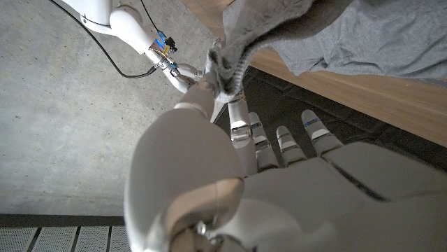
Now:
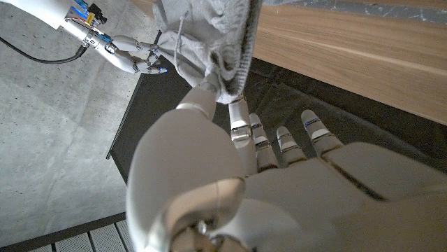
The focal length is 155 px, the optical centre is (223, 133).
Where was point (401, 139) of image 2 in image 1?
out of view
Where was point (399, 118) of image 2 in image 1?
out of view
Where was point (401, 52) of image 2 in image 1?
out of view
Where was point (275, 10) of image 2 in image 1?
[403, 84]
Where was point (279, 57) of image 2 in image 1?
[389, 115]
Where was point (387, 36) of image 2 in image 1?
out of view
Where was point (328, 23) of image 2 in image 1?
out of view
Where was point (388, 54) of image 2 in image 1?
out of view
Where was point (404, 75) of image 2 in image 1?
out of view
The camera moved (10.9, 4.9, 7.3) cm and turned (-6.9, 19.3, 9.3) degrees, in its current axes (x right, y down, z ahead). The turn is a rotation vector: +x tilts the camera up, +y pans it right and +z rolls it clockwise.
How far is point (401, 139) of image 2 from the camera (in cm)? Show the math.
Same point in image 1: out of view, so can't triangulate
Depth ≈ 36.1 cm
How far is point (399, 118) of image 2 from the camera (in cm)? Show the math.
Same point in image 1: out of view, so can't triangulate
Depth ≈ 36.8 cm
